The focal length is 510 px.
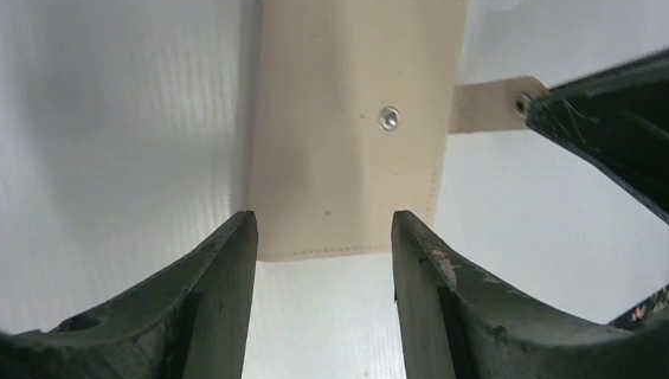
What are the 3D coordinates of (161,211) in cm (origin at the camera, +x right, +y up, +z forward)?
(-5.8, -0.7, 17.1)

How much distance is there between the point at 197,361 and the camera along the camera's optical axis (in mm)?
80

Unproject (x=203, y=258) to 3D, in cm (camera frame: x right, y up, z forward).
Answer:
(-2.7, -1.4, 10.4)

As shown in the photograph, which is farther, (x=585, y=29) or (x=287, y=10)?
(x=585, y=29)

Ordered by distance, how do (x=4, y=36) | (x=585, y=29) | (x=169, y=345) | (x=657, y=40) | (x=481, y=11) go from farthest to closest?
(x=657, y=40) → (x=585, y=29) → (x=481, y=11) → (x=4, y=36) → (x=169, y=345)

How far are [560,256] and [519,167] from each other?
74 mm

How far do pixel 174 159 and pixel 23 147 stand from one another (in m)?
0.044

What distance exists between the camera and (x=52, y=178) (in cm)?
15.1

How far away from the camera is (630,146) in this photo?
0.166m

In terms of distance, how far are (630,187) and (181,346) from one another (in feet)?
0.505

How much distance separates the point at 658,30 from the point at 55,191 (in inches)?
13.25

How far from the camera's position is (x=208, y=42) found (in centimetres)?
16.5

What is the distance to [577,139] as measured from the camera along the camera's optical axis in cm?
17.9

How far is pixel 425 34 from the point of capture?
189 mm

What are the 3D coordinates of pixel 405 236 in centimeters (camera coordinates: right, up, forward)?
(1.7, -1.1, 12.2)

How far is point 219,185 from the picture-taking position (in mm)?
179

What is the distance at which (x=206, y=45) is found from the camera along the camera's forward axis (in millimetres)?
165

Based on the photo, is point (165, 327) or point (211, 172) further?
point (211, 172)

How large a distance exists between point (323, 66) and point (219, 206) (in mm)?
61

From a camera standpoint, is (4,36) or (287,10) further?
(287,10)

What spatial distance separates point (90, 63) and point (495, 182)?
0.627 feet

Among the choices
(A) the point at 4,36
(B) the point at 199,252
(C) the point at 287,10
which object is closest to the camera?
(B) the point at 199,252

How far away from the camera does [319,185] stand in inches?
7.28
